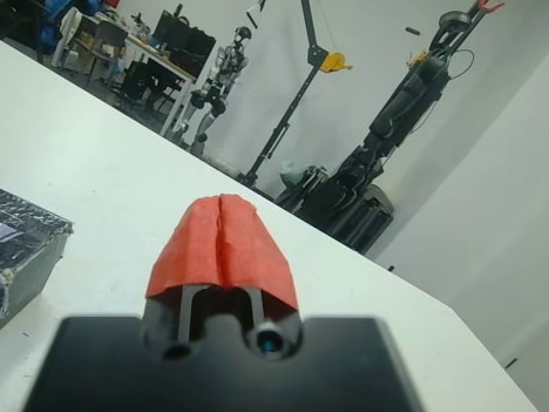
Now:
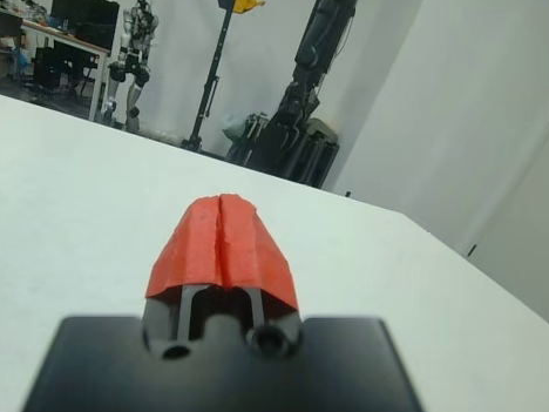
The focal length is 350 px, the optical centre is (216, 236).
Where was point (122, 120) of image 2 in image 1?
[189, 142]
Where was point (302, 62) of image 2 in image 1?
[375, 131]
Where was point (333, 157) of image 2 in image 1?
[384, 228]
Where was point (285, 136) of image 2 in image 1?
[342, 196]
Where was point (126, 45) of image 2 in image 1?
[212, 77]
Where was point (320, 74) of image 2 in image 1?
[392, 146]
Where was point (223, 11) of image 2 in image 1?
[310, 66]
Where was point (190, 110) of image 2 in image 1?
[254, 148]
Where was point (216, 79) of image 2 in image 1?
[286, 126]
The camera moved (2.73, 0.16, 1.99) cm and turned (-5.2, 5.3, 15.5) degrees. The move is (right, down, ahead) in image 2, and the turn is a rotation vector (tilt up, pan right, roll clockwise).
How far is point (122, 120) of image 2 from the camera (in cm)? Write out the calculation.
Match in image 1: (189, 142)
Lens distortion: small
With the camera's turn undone = (189, 142) rotated by (5.2, -5.3, -15.5) degrees = (125, 121)
Parallax in x = 125 - 122 = 3 px, too small to triangulate
Depth by eye ~ 289.3 cm
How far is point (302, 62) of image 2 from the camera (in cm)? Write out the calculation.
Match in image 1: (375, 131)
Lens distortion: small
With the camera's turn undone = (375, 131) rotated by (5.2, -5.3, -15.5) degrees = (305, 65)
Parallax in x = 305 - 302 = 3 px, too small to triangulate
Depth by eye ~ 174.1 cm
